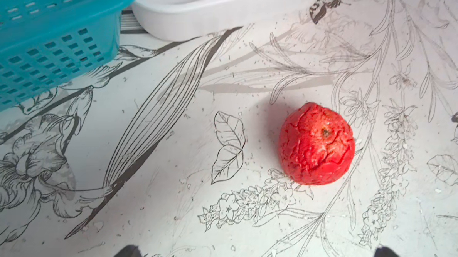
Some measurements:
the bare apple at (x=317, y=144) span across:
6.3 centimetres
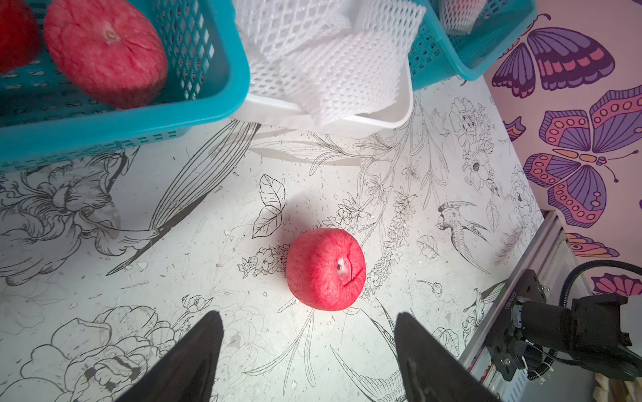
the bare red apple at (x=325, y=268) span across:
7.6 centimetres
